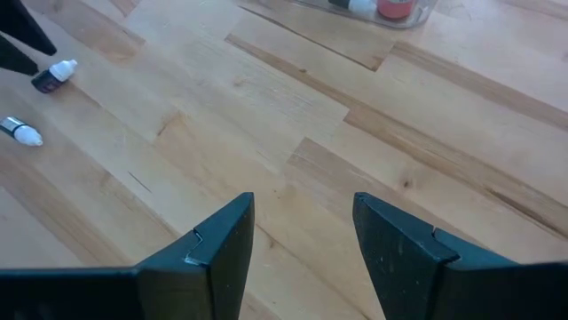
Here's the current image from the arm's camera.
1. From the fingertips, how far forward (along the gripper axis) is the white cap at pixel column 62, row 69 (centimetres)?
approx. 24 cm
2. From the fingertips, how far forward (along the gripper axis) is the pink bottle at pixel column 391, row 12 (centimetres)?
approx. 21 cm
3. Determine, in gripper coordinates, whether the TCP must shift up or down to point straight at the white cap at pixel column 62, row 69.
up
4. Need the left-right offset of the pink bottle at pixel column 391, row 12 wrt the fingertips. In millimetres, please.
right 92 mm
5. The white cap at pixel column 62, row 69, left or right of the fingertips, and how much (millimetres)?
left 255 mm
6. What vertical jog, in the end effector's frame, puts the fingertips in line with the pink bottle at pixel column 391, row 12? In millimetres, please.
up 89 mm
